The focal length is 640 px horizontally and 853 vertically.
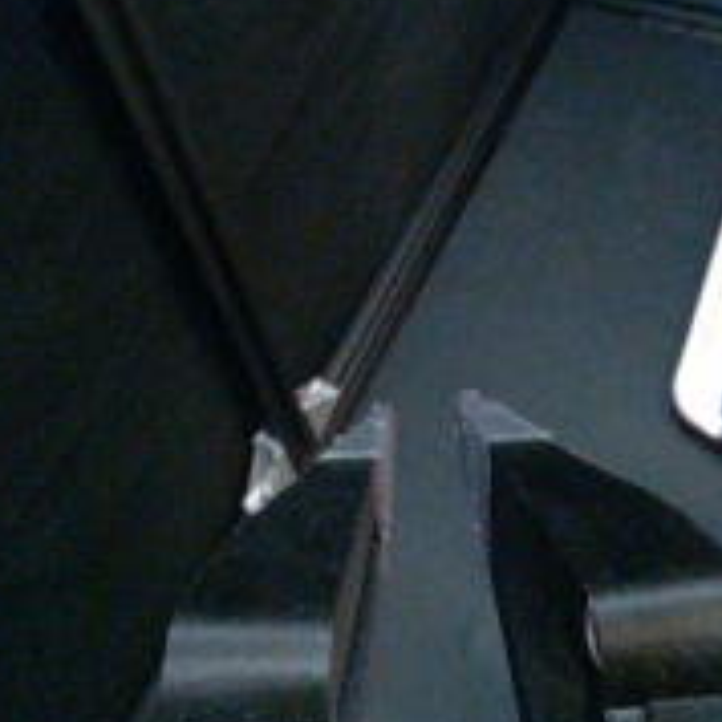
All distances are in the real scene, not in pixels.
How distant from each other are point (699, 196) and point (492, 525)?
0.384 metres

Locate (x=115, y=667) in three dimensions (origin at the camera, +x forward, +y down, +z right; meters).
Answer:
(0.319, 0.112, -0.119)

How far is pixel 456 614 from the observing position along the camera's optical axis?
1.108ft

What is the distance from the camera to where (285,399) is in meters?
0.361

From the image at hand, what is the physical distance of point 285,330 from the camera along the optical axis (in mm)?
357

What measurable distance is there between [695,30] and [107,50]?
1.552ft

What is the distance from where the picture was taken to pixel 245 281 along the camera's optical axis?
0.306 m

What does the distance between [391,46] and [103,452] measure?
23.2 centimetres

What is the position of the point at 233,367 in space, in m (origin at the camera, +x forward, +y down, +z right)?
(0.334, 0.002, -0.066)

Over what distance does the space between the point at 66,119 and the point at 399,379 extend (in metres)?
0.234

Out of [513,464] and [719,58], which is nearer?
[513,464]

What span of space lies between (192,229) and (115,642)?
0.156m

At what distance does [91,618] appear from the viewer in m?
0.298

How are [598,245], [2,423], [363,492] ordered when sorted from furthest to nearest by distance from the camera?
[598,245]
[2,423]
[363,492]

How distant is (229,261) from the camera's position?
0.971ft

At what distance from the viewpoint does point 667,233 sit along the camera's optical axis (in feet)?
1.360

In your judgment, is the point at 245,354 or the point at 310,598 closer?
the point at 310,598

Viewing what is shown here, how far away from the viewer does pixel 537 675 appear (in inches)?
4.20

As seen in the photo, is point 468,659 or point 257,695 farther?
point 468,659

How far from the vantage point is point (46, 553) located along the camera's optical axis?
268 millimetres

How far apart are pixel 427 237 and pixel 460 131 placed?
79 millimetres

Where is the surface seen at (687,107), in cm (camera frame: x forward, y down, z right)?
(46.1, -14.5, 25.0)

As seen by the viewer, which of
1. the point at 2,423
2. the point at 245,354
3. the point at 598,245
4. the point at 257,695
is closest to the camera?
the point at 257,695
